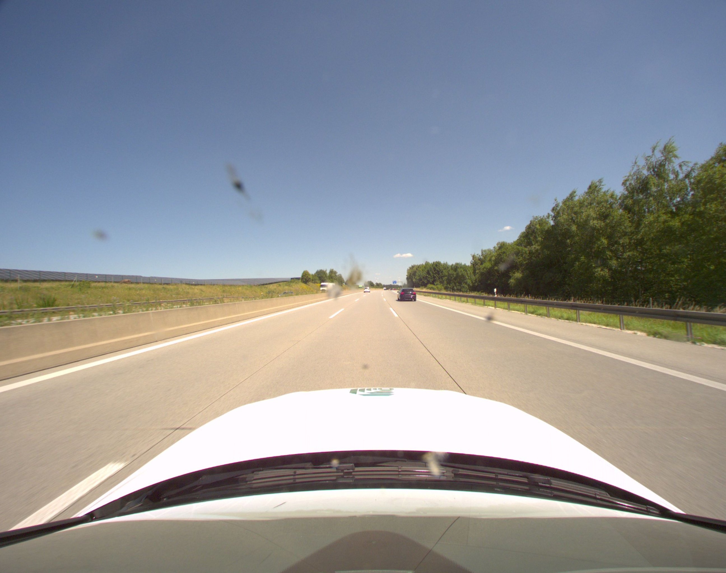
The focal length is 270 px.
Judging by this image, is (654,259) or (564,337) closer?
(564,337)

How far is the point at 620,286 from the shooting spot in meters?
26.6

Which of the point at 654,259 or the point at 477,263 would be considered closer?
the point at 654,259

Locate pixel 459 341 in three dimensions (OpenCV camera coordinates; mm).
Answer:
(2496, 1533, 7433)

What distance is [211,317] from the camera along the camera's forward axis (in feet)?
36.4

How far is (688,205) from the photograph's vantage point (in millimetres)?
19981

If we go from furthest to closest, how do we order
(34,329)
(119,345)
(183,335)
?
1. (183,335)
2. (119,345)
3. (34,329)

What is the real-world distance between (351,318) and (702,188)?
23357 millimetres

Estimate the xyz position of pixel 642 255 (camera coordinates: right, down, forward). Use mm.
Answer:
(25520, -2739, 25212)

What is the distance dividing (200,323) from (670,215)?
33629 mm

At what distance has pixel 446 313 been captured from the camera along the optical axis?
1530 cm

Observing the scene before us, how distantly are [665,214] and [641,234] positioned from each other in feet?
8.74

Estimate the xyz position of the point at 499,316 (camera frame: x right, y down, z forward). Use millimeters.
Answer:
(6462, 1550, 13373)

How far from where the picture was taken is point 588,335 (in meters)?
8.01

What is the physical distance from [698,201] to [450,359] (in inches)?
930

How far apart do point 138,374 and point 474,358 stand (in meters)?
6.50

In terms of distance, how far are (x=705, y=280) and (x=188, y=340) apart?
27.9 metres

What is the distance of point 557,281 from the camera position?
33.7 metres

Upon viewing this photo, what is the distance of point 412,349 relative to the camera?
6602mm

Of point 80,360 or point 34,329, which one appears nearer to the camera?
point 34,329

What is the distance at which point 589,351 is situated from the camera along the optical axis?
242 inches

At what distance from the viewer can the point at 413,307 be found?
19929mm

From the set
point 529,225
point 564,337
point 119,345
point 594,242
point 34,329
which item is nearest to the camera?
point 34,329
